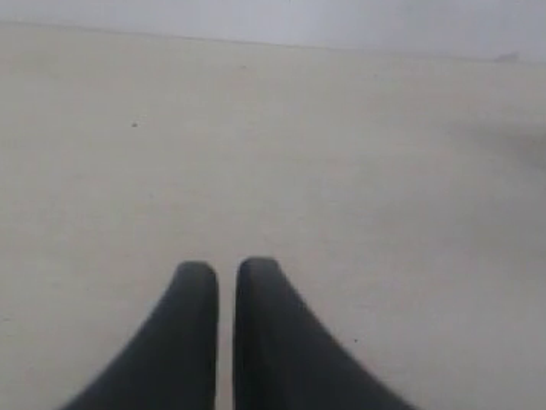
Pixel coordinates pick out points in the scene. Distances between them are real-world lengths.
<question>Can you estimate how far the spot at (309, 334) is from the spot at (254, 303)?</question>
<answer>1.0 centimetres.</answer>
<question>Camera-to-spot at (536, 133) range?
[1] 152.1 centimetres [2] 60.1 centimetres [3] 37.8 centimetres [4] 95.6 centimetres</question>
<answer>2</answer>
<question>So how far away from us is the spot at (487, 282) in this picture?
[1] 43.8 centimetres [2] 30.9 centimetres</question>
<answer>1</answer>
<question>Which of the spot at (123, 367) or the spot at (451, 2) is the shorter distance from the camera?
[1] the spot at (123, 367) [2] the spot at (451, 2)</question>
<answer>1</answer>
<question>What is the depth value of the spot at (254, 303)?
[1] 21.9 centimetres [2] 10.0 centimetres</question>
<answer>2</answer>
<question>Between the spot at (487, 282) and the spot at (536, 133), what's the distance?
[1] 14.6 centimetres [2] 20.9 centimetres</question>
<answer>2</answer>
